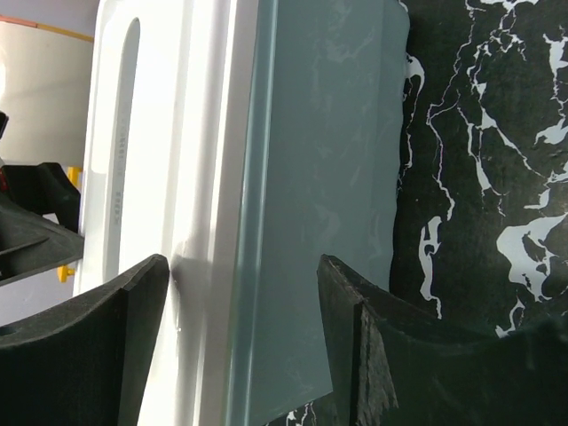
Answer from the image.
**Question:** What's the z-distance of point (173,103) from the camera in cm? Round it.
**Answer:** 16

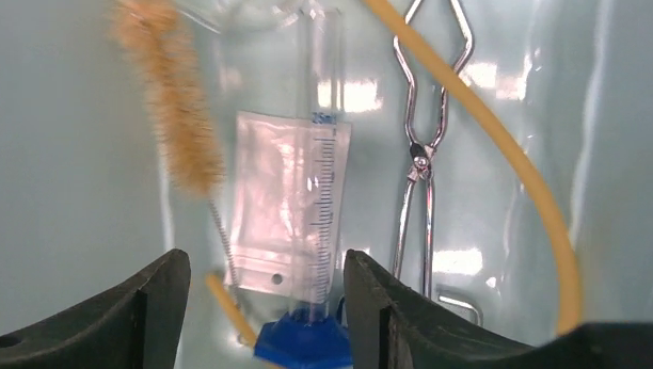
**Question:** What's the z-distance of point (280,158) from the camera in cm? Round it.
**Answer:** 24

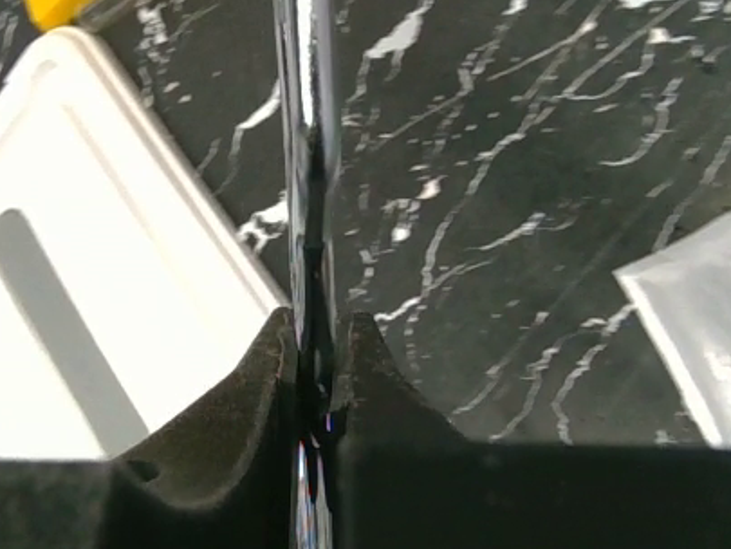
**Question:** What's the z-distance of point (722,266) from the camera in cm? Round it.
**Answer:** 27

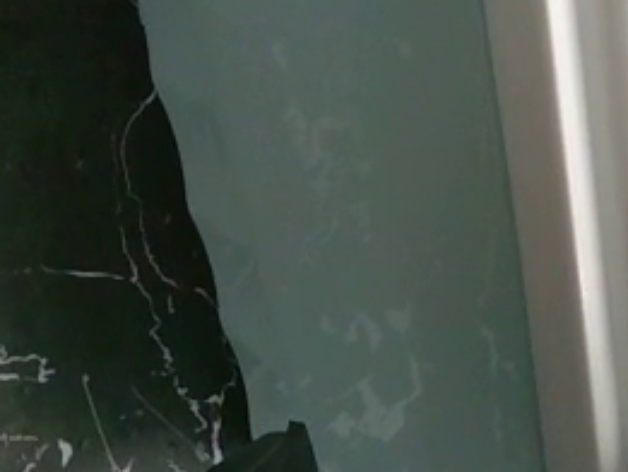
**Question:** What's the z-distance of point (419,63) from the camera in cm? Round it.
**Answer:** 14

